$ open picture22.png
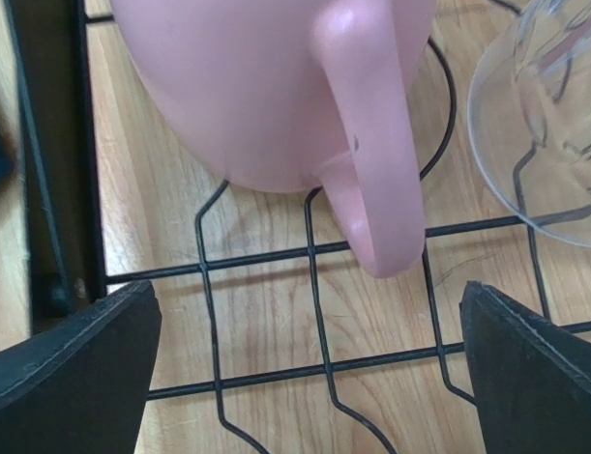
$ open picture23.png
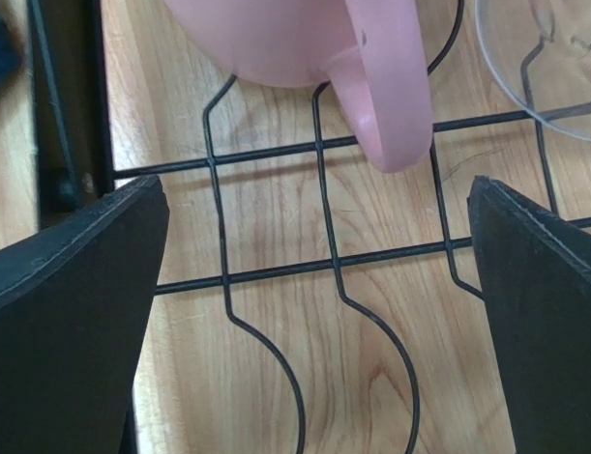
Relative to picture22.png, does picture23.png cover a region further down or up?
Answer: Down.
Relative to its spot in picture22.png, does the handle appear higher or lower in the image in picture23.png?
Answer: Higher.
